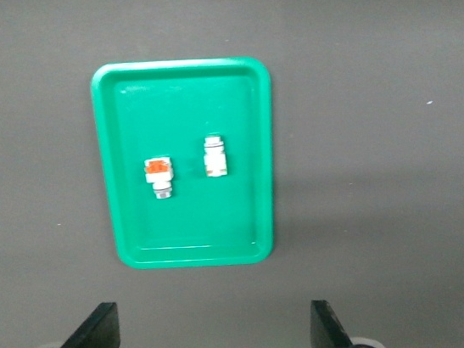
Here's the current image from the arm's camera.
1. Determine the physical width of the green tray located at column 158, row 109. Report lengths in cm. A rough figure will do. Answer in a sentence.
Edge to edge, the green tray located at column 158, row 109 spans 26 cm.
